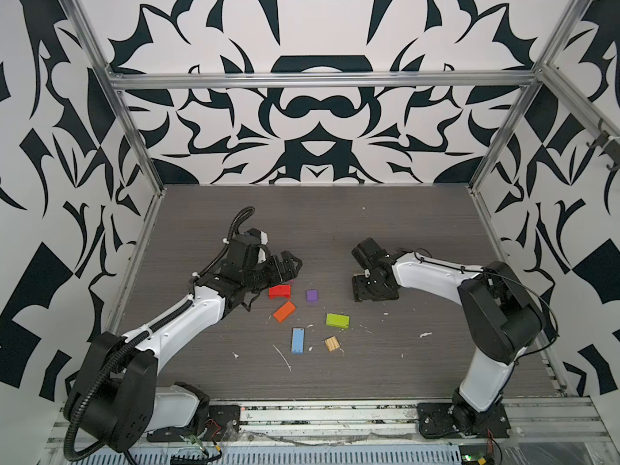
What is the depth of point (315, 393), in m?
0.798
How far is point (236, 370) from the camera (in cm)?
84.3
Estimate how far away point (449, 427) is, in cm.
74.3
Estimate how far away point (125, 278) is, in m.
1.055
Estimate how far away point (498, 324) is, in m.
0.488
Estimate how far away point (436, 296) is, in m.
0.610
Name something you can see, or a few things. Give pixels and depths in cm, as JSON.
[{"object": "red rectangular block", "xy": [283, 290], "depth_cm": 93.7}, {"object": "aluminium base rail", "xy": [290, 424], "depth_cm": 76.2}, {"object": "white slotted cable duct", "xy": [418, 455], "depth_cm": 71.9}, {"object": "small natural wood block", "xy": [332, 343], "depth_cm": 86.0}, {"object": "green circuit board", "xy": [478, 462], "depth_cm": 71.3}, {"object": "lime green block", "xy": [333, 320], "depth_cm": 90.1}]
